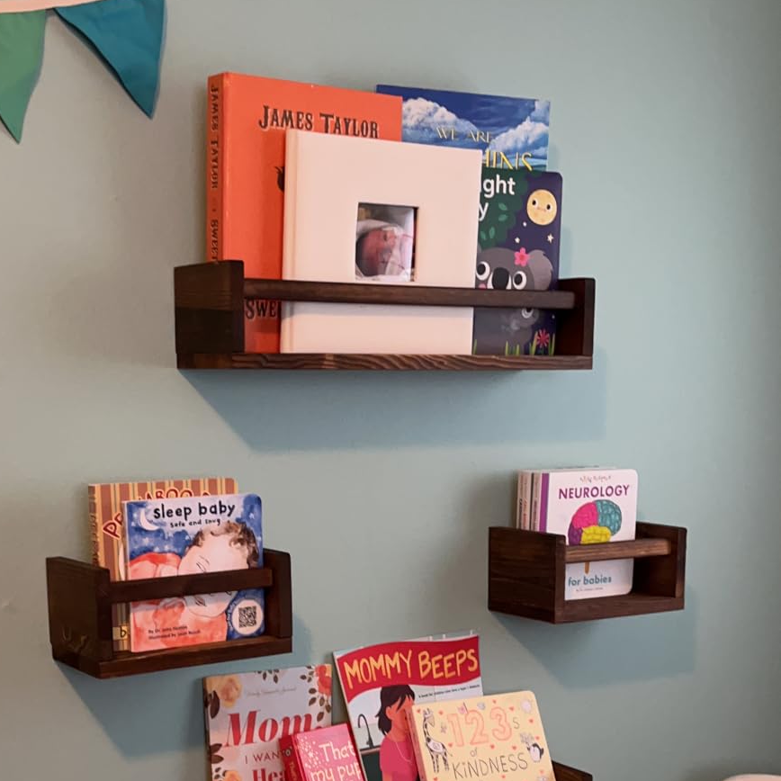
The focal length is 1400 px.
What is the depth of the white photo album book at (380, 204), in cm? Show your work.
Edge pixels: (381, 140), (381, 356)
True span ≈ 23.2 cm
Span in pixels = 356 - 140 = 216 px
Distance from the camera = focal length × true span / span in pixels = 1400 × 23.2 / 216 = 150.4 cm
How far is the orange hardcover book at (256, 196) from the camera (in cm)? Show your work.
Edge pixels: (271, 77), (271, 355)
True span ≈ 29.0 cm
Span in pixels = 355 - 77 = 278 px
Distance from the camera = focal length × true span / span in pixels = 1400 × 29.0 / 278 = 146.0 cm
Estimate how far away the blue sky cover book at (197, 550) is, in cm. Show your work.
Edge pixels: (193, 496), (193, 647)
True span ≈ 15.6 cm
Span in pixels = 647 - 496 = 151 px
Distance from the camera = focal length × true span / span in pixels = 1400 × 15.6 / 151 = 144.6 cm
